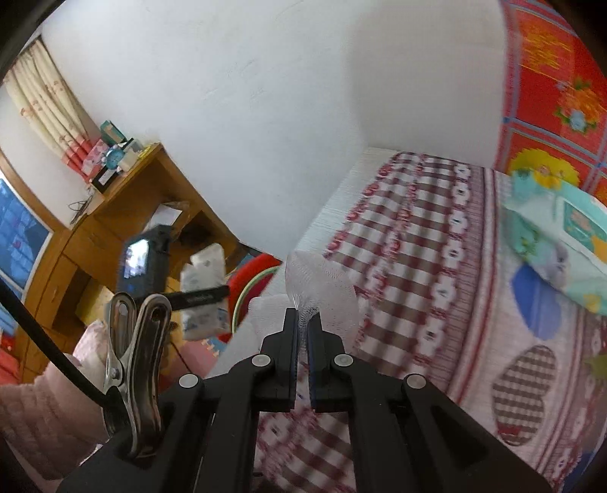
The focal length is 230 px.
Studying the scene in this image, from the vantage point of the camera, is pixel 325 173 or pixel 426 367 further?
pixel 325 173

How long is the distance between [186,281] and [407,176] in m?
0.355

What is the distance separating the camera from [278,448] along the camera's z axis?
13.9 centimetres

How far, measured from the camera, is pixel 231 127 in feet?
1.467

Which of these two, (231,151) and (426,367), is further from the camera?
(231,151)

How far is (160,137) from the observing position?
0.678m

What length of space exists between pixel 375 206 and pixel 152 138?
0.941 meters

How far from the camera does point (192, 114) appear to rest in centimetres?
46.8

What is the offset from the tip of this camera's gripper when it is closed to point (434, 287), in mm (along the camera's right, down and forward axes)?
(108, -9, 45)

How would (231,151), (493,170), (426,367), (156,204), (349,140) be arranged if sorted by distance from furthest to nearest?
1. (156,204)
2. (231,151)
3. (349,140)
4. (493,170)
5. (426,367)

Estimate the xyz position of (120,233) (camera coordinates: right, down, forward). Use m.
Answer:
(-1.027, -0.118, 1.007)

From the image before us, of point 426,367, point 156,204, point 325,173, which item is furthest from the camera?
point 156,204

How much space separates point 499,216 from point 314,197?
394 millimetres

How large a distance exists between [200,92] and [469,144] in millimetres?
512

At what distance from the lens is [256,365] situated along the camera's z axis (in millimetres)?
77

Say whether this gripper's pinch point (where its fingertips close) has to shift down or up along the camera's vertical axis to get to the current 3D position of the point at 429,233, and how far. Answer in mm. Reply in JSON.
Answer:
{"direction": "up", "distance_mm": 57}

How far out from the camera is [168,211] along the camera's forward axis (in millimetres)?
1086

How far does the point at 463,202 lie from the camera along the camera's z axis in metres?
0.204

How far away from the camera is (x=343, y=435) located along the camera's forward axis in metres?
0.133

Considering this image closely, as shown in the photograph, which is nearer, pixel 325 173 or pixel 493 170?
pixel 493 170

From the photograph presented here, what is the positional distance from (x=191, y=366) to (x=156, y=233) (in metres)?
1.158

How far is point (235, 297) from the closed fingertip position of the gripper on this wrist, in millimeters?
532

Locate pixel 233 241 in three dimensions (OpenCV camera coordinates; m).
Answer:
(-0.389, -0.073, 1.242)

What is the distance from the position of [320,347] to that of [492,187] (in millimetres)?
263

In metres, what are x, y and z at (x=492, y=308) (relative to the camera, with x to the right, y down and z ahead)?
(0.155, 0.045, 0.144)

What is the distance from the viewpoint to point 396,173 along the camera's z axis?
10.11 inches

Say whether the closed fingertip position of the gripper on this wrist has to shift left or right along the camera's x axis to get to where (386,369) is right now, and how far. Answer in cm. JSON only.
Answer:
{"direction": "right", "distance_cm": 6.1}
